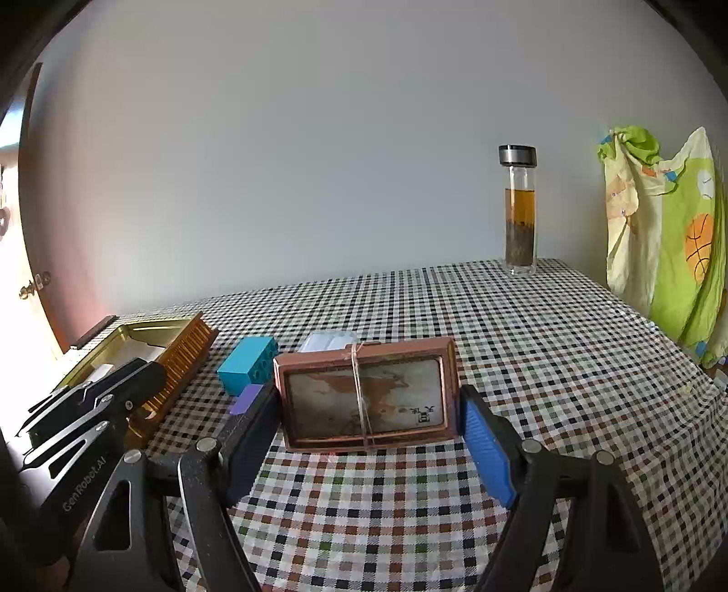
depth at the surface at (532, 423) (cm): 17.1
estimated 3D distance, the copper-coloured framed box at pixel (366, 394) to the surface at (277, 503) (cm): 11.7
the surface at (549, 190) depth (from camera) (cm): 41.1
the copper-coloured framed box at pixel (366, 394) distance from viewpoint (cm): 10.2
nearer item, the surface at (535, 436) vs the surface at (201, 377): surface at (535, 436)
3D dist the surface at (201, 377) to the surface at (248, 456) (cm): 25.4
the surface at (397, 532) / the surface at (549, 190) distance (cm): 56.7
